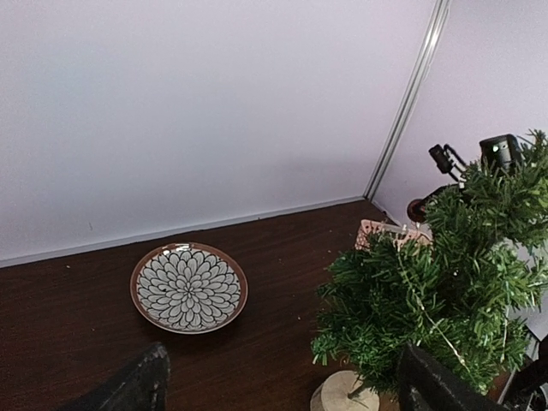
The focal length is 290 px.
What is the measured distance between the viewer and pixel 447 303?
18.6cm

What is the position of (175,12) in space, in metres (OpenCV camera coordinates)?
(-0.175, -0.333, 0.373)

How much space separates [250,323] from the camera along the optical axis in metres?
0.48

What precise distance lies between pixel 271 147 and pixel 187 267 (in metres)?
0.33

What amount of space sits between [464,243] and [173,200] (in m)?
0.56

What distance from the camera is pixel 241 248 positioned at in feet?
2.06

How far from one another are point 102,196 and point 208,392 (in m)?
0.41

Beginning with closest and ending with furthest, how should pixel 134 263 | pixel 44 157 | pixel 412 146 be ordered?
pixel 44 157, pixel 134 263, pixel 412 146

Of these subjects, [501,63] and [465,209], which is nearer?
[465,209]

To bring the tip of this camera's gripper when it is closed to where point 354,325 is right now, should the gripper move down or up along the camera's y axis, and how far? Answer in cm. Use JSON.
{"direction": "down", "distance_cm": 4.0}

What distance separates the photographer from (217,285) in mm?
516

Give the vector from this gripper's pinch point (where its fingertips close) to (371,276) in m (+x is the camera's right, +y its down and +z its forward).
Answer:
(0.073, -0.002, 0.135)

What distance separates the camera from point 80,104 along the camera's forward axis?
37.6 cm

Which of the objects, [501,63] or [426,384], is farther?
[501,63]

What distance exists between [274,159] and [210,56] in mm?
302

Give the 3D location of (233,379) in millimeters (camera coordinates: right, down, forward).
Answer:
(-73, 251, 385)

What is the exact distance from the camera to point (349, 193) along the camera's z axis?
0.97 m

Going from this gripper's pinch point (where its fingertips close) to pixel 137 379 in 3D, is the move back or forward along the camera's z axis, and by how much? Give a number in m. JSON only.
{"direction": "back", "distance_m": 0.025}

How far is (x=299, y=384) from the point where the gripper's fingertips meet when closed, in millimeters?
377

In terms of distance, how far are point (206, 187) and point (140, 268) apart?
24.1 centimetres

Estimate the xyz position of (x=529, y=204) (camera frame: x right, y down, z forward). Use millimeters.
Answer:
(156, -7, 135)

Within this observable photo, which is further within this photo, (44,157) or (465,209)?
(44,157)

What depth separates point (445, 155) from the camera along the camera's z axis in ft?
1.48

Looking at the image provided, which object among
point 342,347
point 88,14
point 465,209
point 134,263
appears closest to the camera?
point 465,209

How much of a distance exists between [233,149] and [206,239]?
8.14 inches

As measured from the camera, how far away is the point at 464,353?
0.519 ft

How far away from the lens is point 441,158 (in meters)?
0.46
